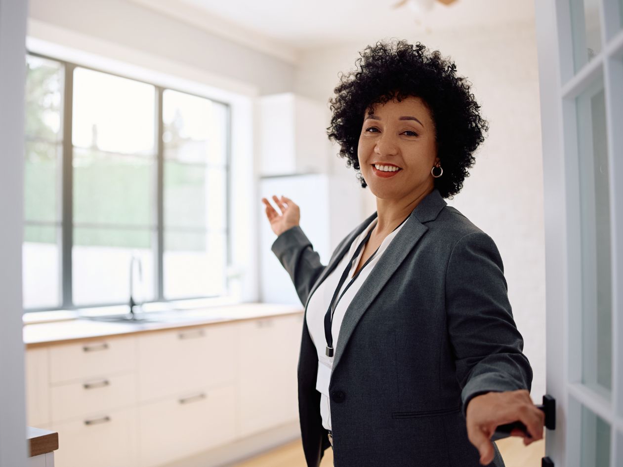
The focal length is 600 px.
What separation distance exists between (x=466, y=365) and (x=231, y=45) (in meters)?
4.26

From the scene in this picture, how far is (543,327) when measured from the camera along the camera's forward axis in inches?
184

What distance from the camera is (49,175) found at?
3.71m

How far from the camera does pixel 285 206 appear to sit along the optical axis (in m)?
2.01

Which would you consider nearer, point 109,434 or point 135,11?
point 109,434

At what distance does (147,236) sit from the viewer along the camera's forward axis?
445 cm

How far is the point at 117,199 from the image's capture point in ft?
13.7

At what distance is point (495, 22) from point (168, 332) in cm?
346

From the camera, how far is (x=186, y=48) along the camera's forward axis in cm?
445

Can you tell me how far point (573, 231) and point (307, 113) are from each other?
429 cm

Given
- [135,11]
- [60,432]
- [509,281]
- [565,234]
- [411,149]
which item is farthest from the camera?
[509,281]

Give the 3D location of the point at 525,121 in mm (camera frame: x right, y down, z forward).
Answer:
(1644, -865, 4753)

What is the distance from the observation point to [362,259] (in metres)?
1.50

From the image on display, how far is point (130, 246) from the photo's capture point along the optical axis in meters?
4.29

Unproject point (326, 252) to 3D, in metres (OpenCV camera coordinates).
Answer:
(0.12, 0.15, 4.71)

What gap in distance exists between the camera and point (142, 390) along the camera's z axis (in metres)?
3.12

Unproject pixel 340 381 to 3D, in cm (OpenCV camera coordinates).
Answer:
(6, 31, 128)

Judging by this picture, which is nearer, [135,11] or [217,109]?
[135,11]

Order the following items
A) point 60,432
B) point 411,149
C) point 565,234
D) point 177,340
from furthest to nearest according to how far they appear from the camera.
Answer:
point 177,340
point 60,432
point 411,149
point 565,234

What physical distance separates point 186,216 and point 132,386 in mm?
1963

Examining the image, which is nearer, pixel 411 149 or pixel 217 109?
pixel 411 149

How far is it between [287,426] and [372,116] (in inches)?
126

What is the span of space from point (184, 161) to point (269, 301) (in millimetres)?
1366
